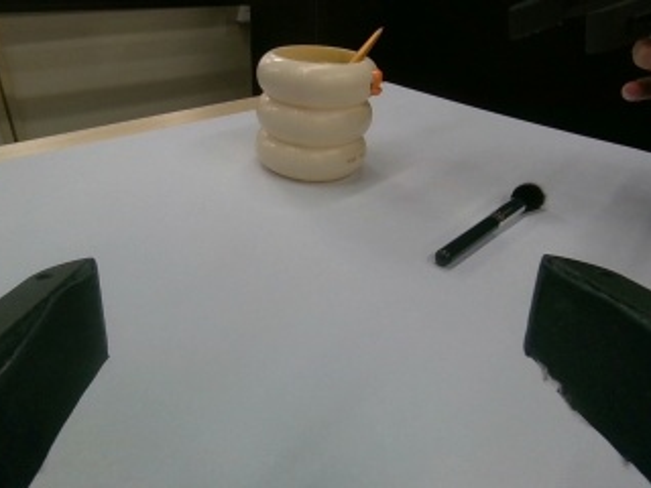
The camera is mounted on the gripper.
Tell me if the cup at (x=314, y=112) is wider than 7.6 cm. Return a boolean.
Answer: True
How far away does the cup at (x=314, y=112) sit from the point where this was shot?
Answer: 35.5 cm.
